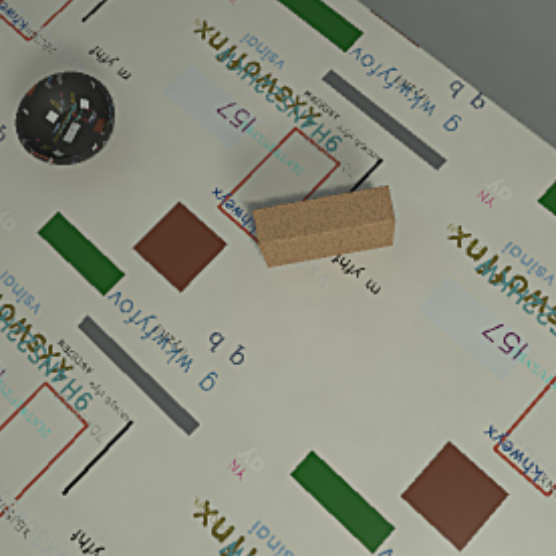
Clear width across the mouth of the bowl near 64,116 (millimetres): 73
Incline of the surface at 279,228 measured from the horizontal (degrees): 1
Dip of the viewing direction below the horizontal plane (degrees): 72
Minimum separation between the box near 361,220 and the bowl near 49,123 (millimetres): 144
